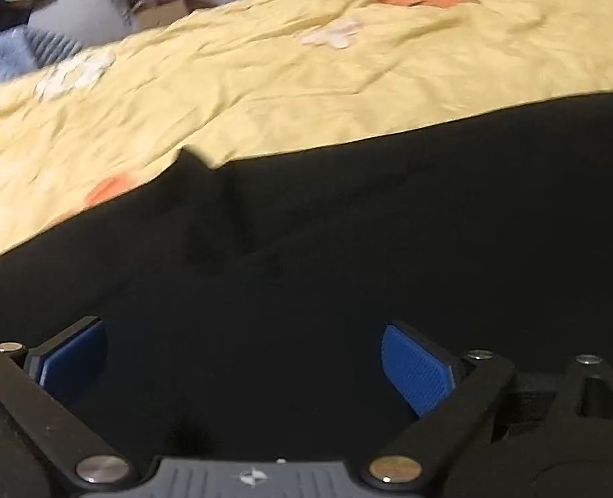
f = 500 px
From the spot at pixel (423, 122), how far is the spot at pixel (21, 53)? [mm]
742 millimeters
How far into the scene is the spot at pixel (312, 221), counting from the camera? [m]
0.252 meters
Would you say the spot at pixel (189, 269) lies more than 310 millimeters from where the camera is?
Nope
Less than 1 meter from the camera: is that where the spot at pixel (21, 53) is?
Yep
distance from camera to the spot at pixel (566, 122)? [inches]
11.1 inches
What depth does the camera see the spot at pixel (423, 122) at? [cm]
30.9 centimeters
